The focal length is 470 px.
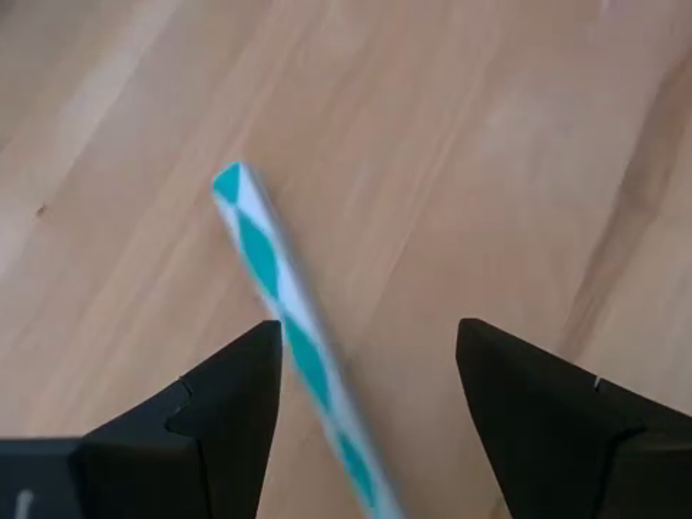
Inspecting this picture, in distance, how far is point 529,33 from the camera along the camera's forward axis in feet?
0.504

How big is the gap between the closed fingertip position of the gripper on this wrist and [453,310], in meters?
0.032

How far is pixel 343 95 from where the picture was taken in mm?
164

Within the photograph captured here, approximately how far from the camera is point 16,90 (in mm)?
214

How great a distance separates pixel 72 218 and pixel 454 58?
0.152 m

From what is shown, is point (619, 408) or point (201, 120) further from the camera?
point (201, 120)

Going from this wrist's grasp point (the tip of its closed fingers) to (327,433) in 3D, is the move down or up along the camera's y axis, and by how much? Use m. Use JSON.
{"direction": "down", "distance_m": 0.027}

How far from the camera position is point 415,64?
0.161 m

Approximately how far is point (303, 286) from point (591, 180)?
3.42 inches

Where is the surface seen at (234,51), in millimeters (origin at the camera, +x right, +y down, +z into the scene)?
(-45, -83, 185)

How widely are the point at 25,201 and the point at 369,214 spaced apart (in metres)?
0.146

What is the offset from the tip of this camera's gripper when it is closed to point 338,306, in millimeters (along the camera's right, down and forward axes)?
(-7, -7, 28)

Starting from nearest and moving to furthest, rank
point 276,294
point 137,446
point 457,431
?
1. point 137,446
2. point 457,431
3. point 276,294

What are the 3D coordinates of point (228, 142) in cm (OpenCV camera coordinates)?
(-4.3, -4.3, 17.0)

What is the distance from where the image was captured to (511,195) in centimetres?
13.7

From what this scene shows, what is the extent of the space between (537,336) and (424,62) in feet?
0.320

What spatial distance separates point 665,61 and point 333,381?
0.133 meters

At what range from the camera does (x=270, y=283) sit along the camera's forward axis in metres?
0.142

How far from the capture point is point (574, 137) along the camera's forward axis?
0.453ft

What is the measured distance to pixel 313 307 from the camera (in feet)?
0.454

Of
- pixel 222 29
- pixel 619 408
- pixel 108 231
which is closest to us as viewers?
pixel 619 408

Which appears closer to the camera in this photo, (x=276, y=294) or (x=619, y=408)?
(x=619, y=408)

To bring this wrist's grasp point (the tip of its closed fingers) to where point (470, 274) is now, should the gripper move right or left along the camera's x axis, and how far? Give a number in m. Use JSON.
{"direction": "right", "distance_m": 0.030}

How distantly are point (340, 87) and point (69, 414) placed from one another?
14.3 centimetres

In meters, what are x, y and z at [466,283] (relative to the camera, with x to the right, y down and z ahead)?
(0.033, 0.007, 0.131)

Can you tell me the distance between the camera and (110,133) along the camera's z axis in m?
0.187

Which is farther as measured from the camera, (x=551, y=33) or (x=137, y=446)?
(x=551, y=33)
